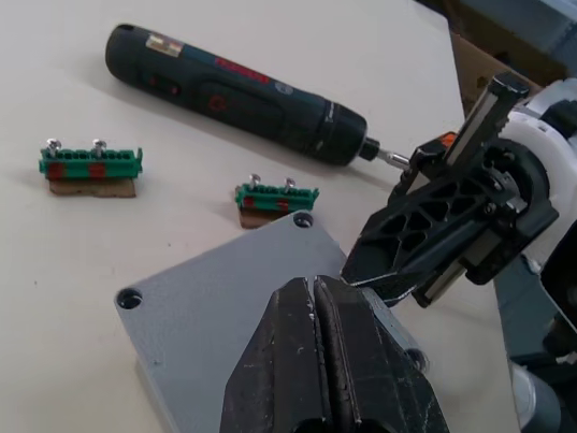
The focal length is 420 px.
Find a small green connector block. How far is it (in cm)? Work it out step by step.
Location: (59, 166)
Endpoints: (39, 163), (141, 164)
Apparent span = √((141 - 39)² + (164 - 163)²) = 102 px
Physical span ≈ 4.8 cm
Distance from the camera = focal length · physical span / apparent span = 420 · 4.8 / 102 = 19.8 cm
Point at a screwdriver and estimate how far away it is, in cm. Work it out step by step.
Location: (178, 72)
Endpoints: (247, 130), (268, 77)
Apparent span = √((268 - 247)² + (130 - 77)²) = 57 px
Physical span ≈ 3.5 cm
Distance from the camera = focal length · physical span / apparent span = 420 · 3.5 / 57 = 25.8 cm
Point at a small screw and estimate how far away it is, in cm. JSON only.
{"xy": [54, 145], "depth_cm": 19.8}
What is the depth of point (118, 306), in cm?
13.6
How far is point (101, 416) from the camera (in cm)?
16.2
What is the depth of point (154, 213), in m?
0.225
